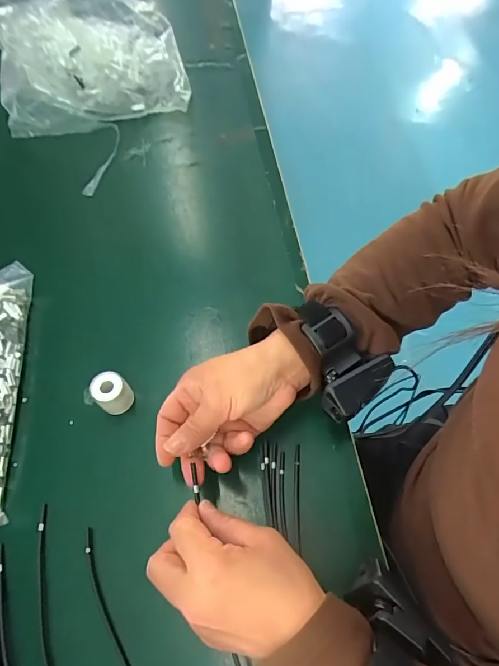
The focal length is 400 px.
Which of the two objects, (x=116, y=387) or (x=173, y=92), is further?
(x=173, y=92)

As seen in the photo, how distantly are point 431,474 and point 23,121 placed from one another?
62.8cm

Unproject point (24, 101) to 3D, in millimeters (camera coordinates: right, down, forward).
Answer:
(-271, -276, 574)

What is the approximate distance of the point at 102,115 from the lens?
0.578 metres

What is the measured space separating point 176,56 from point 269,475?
0.591 m

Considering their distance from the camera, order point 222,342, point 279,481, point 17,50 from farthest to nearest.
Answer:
point 17,50
point 222,342
point 279,481

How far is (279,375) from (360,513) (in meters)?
0.151

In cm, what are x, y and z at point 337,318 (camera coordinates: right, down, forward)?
(7.2, -0.9, 31.9)

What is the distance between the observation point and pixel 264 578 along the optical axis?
21.3cm

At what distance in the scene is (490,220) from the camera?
0.948ft

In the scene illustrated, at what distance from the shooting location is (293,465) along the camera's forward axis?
34.1cm

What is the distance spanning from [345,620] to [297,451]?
0.153 m

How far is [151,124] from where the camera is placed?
0.593 metres

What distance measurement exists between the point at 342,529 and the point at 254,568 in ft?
0.459

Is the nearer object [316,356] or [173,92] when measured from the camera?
[316,356]

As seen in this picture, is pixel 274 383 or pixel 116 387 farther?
pixel 116 387

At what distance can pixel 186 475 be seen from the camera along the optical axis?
0.295m

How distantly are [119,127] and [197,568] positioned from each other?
54.5 cm

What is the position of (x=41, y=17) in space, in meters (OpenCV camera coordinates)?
(-0.263, -0.398, 0.618)

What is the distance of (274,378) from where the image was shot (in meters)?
0.300

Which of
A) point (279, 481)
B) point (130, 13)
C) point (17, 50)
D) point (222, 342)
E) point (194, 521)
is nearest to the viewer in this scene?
point (194, 521)

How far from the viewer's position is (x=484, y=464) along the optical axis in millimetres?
209

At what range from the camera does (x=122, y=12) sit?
0.679 m
